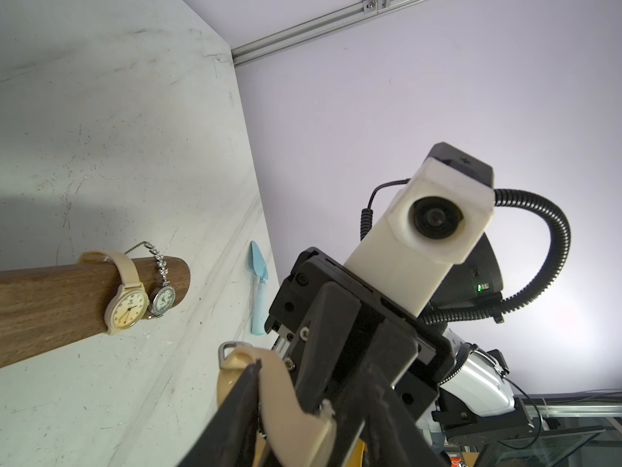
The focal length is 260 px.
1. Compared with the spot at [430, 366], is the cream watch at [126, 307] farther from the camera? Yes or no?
yes
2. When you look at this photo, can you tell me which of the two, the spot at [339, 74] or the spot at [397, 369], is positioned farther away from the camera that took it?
spot at [339, 74]
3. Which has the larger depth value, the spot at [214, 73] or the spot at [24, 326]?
spot at [214, 73]
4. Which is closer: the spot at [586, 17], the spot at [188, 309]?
spot at [188, 309]
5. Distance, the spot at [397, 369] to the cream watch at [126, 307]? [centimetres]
20.7
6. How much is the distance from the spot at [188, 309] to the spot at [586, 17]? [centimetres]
97.9
